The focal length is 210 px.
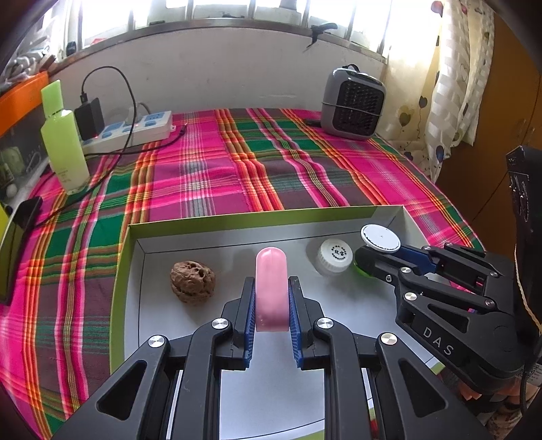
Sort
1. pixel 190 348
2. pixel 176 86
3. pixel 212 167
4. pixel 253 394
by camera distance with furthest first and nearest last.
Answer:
1. pixel 176 86
2. pixel 212 167
3. pixel 253 394
4. pixel 190 348

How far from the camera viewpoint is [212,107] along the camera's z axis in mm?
435

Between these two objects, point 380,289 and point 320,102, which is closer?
point 380,289

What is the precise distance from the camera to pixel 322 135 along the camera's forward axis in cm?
34.1

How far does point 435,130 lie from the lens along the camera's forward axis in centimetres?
37.6

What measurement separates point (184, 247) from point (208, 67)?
1.452 ft

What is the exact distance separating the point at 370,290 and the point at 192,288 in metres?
0.13

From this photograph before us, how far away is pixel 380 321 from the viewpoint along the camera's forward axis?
13.6 centimetres

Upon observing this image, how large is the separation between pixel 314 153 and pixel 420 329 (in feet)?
0.88

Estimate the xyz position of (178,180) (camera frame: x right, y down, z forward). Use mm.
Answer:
(-102, -55, 211)

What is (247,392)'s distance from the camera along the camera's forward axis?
0.10 metres

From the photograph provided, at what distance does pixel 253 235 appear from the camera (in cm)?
15.9

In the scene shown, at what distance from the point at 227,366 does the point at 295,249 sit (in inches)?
4.59

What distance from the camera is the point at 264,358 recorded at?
0.11 meters

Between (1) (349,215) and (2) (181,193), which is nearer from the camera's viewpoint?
(1) (349,215)

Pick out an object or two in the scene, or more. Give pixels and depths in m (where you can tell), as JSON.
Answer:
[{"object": "grey heater", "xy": [352, 103], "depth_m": 0.293}, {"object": "tall green bottle", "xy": [64, 146]}, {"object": "black charger", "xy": [89, 119]}, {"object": "pink clip", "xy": [271, 271], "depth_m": 0.111}, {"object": "shallow green-rimmed box", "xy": [237, 220], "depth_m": 0.145}, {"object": "brown walnut", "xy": [192, 283], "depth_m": 0.115}]

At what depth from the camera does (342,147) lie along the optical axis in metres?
0.32

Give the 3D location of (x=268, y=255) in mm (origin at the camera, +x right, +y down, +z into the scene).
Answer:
(-2, 14, 117)
